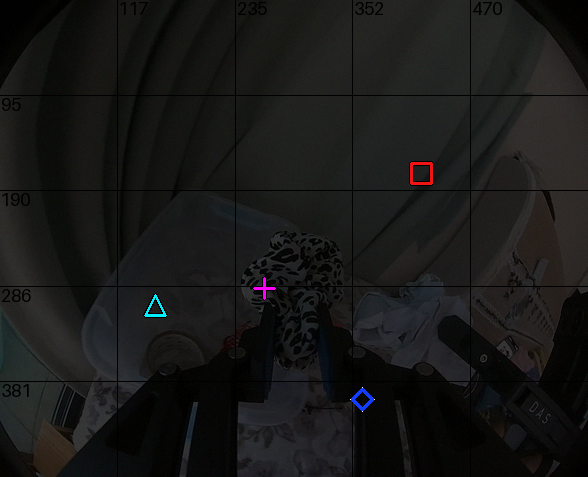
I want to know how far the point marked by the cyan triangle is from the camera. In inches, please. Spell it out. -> thirteen inches
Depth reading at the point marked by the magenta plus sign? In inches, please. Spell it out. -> four inches
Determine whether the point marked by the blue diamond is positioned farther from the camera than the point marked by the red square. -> no
